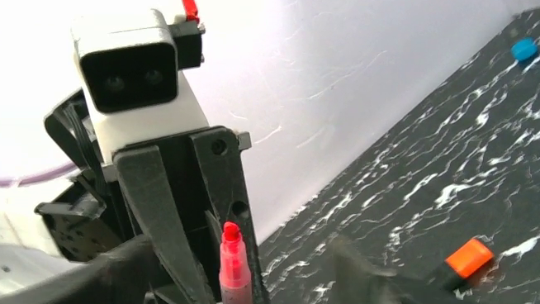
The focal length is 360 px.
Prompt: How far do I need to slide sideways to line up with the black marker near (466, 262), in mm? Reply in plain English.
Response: The side offset from the fingertips to the black marker near (466, 262) works out to 201 mm to the right.

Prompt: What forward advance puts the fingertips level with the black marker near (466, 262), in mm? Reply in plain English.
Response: The approach depth from the fingertips to the black marker near (466, 262) is about 83 mm.

